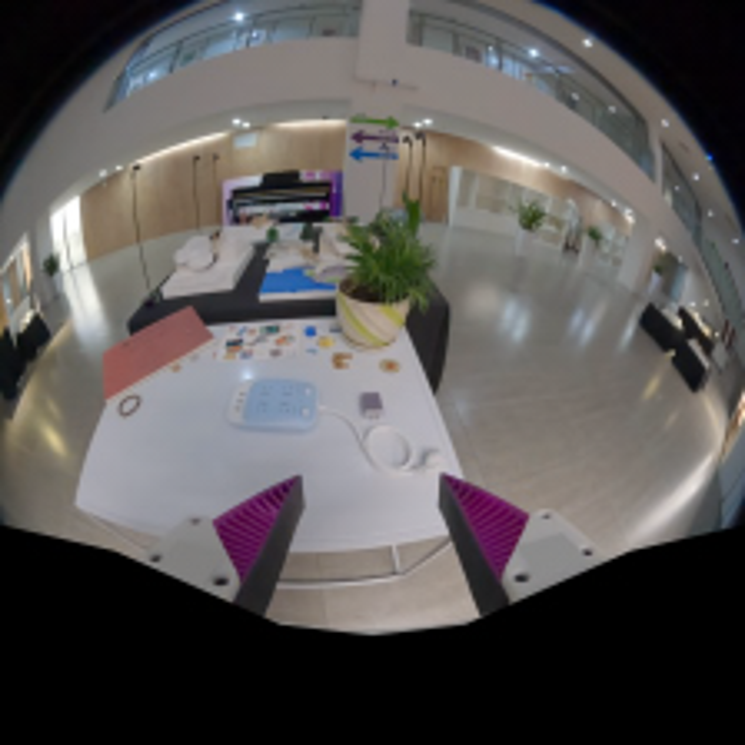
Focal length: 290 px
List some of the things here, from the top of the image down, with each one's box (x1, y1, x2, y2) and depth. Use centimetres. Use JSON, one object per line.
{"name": "directional sign", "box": [349, 146, 399, 163], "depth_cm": 275.5}
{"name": "potted green plant", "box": [512, 200, 549, 253], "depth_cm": 372.2}
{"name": "potted green plant", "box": [336, 213, 436, 349], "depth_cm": 58.4}
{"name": "potted green plant", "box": [585, 226, 602, 249], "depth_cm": 409.4}
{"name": "blue folder", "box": [259, 266, 336, 299], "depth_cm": 96.8}
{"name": "red folder", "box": [103, 306, 213, 399], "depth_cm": 70.7}
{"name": "blue power strip", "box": [229, 379, 319, 432], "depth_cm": 52.6}

